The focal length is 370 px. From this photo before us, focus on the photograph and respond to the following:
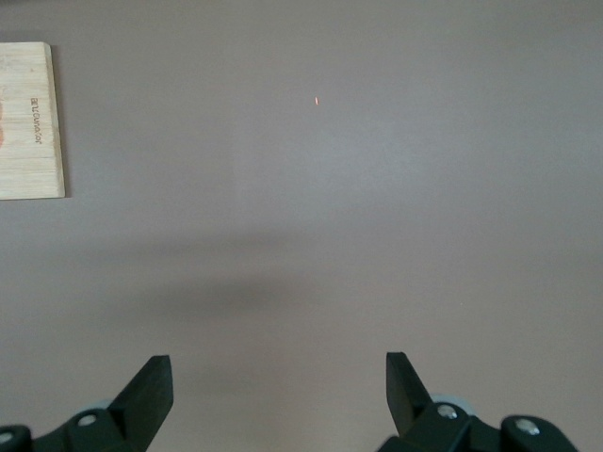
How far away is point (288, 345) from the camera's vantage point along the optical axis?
2.032 ft

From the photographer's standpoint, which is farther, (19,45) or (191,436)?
(191,436)

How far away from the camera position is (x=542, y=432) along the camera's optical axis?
0.302 ft

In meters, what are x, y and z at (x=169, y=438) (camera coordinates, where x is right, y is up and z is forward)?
(-0.238, -0.372, 0.637)

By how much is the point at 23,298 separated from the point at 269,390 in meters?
0.445

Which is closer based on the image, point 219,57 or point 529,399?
point 219,57

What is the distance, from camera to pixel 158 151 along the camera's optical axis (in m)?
0.583

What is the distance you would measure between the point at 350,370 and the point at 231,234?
30.9cm

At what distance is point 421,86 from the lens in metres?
0.574

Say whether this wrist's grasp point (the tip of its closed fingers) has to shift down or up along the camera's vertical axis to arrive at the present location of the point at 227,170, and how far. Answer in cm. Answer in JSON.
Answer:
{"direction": "up", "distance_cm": 15.1}

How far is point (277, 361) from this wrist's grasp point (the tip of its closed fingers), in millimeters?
490

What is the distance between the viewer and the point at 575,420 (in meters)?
0.636

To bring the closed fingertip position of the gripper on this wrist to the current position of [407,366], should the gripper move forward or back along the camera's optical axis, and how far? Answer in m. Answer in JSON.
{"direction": "back", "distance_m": 0.030}

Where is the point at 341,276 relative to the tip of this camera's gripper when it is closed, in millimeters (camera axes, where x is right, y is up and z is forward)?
(73, -22, 443)

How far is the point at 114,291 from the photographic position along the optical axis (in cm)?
60.8

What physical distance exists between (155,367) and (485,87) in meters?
0.622

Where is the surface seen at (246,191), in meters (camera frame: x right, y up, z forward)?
(-0.093, 0.058, 0.591)

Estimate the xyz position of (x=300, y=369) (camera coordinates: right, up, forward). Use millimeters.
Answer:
(-7, -244, 624)

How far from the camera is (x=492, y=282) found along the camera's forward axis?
1.999 ft

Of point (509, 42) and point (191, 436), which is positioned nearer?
point (509, 42)

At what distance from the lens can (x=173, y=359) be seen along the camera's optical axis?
62.1cm

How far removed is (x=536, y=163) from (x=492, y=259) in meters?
0.171

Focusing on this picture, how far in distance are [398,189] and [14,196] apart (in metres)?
0.615

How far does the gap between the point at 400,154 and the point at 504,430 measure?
52.8 cm

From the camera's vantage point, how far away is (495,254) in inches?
23.78
